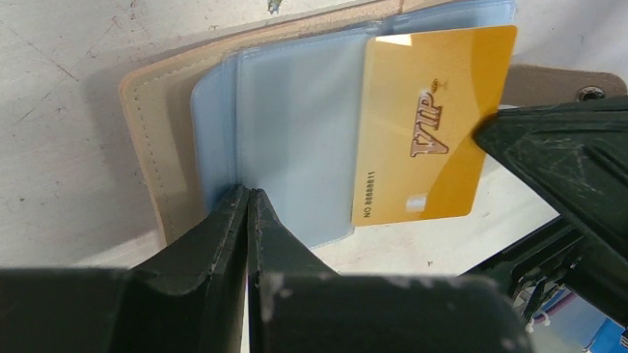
Q1. A puck slides from the gold VIP credit card at (x=434, y=128) horizontally toward the left border of the image. Will it go over the image's central vertical line?
A1. Yes.

Q2. Is a rightward sweep from the image centre the one that risks meeting the open card holder at (x=144, y=138)?
A2. No.

